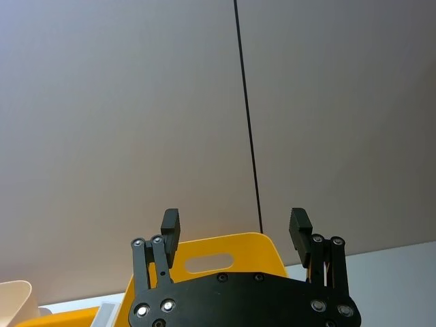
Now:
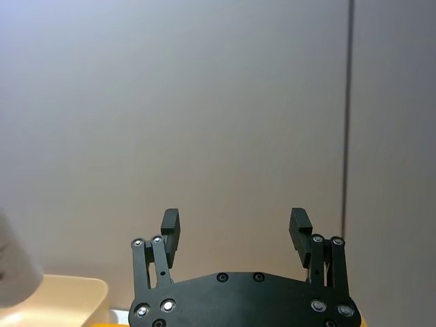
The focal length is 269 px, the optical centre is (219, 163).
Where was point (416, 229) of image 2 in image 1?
[315, 169]
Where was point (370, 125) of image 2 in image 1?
[266, 80]
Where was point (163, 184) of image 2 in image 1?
[74, 165]
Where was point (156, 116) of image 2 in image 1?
[50, 93]
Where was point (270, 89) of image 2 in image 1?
[168, 53]
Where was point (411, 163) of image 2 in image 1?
[304, 111]
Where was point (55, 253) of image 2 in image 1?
out of view
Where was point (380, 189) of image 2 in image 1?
[282, 138]
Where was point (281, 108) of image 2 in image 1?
[182, 71]
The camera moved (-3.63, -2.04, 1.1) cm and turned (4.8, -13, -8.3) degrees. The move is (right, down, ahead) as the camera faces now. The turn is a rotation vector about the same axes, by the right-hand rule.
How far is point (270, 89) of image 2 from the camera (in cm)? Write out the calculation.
In image 1: (168, 53)
Lens distortion: small
With the camera's turn undone = (168, 53) rotated by (-4.8, 13, 8.3) degrees = (244, 78)
Disparity in x = 244 - 270 = -26 px
Pixels from centre = 244 - 219 = 25 px
Depth = (focal length * move right - pixels from centre * move ahead) / disparity = (269 * (-3.63) - 25 * 1.1) / (-26) = (-976.47 - 27.5) / (-26) = -1003.97 / (-26) = 38.6 cm
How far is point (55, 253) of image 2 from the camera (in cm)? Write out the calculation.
In image 1: out of view, so can't triangulate
Depth ~ 53.3 cm
